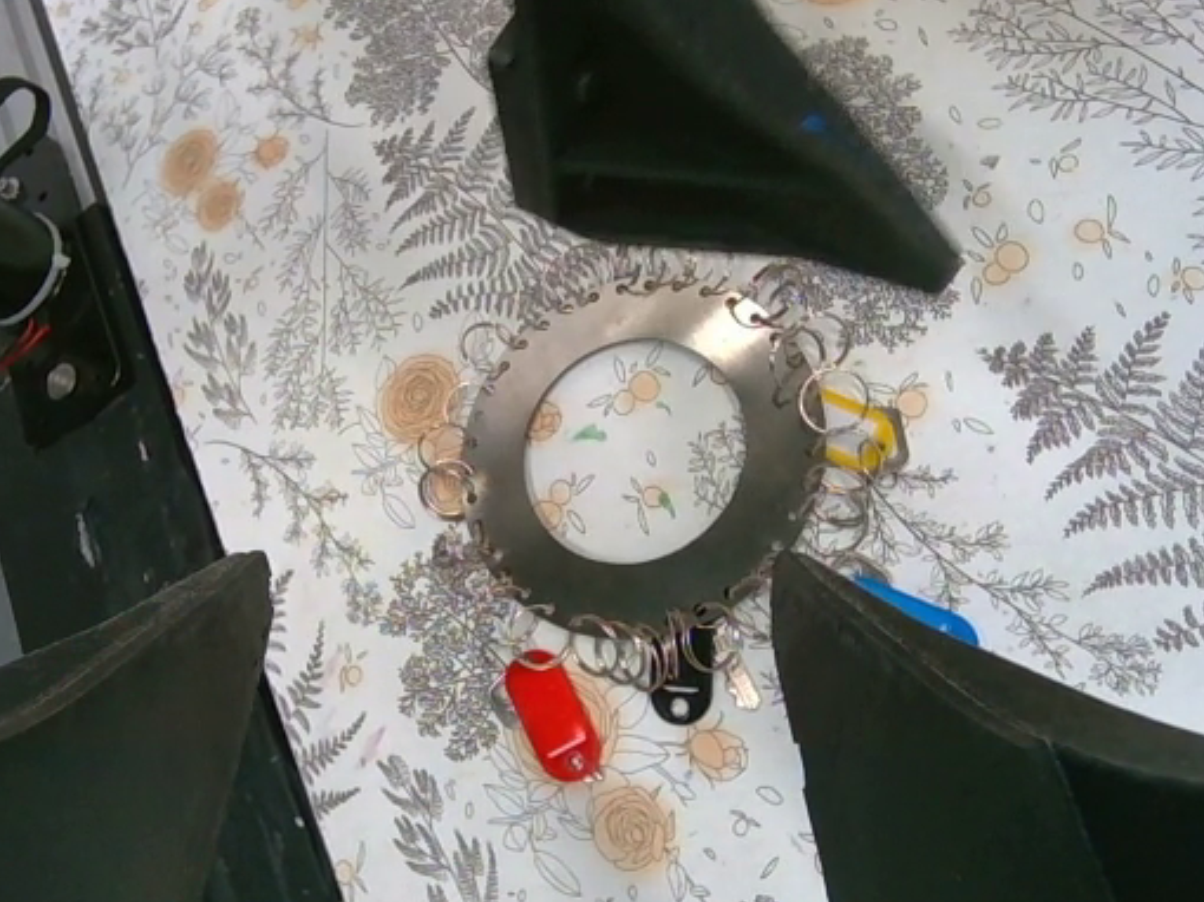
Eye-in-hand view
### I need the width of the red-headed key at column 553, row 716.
approximately 0.02 m

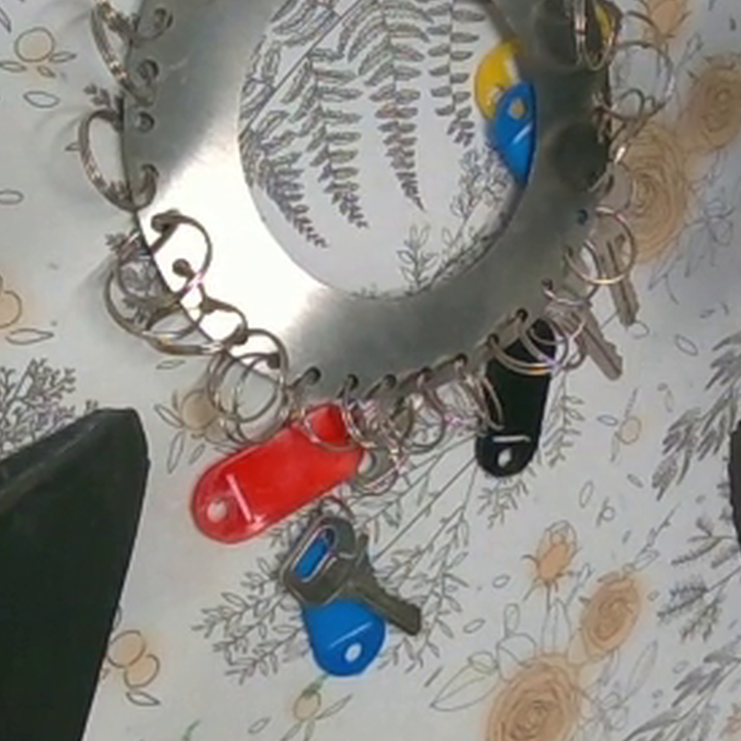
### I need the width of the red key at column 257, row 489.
approximately 0.02 m

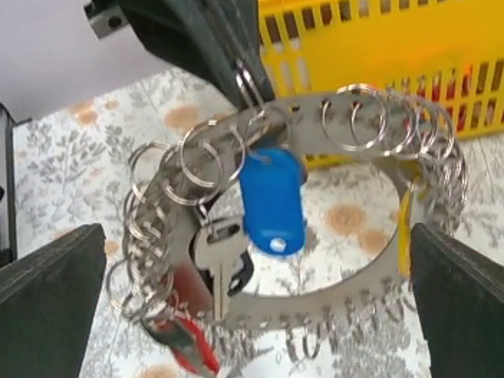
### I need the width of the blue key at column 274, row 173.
approximately 0.02 m

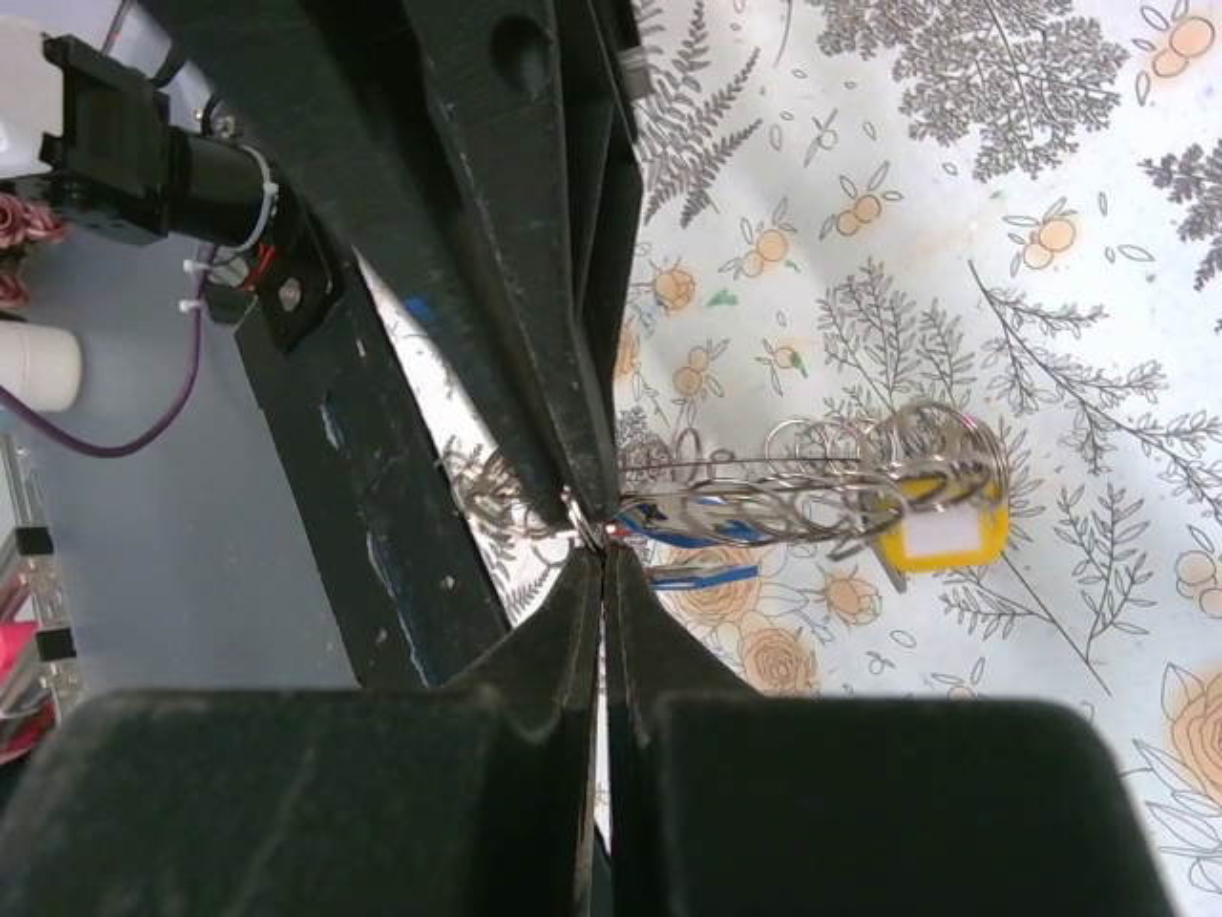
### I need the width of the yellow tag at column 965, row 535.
approximately 0.02 m

